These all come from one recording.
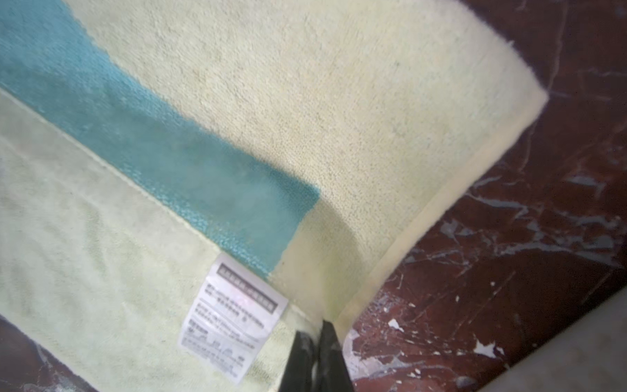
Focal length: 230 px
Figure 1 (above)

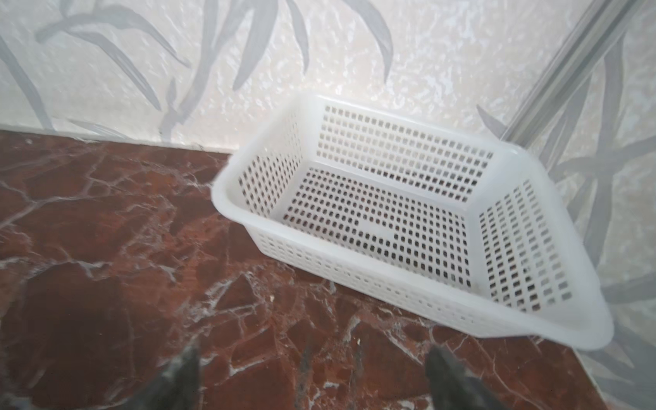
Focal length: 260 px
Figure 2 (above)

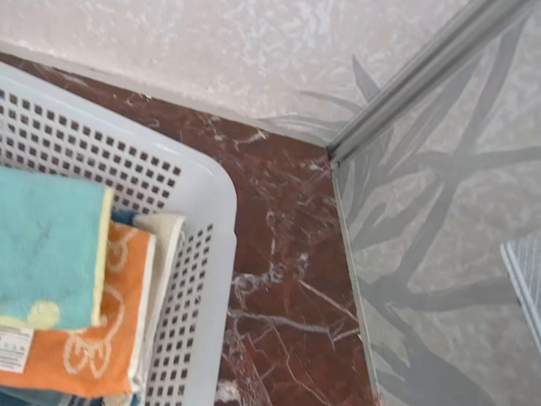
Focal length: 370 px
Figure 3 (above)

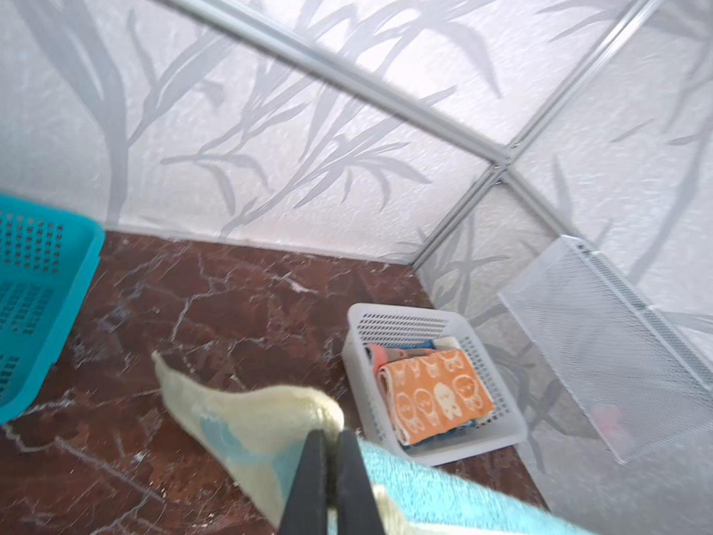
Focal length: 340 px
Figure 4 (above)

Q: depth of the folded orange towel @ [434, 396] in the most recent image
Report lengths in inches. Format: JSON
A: {"value_in": 26.3}
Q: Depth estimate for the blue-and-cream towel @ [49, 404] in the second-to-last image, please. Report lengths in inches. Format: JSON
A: {"value_in": 9.4}
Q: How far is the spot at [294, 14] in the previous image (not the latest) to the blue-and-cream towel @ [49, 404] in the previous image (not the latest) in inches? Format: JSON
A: {"value_in": 17.8}
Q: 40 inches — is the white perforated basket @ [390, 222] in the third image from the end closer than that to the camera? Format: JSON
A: {"value": true}
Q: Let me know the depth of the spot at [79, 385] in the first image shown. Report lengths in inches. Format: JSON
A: {"value_in": 7.1}
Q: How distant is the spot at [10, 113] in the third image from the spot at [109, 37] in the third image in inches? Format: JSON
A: {"value_in": 7.5}
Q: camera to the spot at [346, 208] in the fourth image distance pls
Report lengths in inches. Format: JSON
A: {"value_in": 32.6}
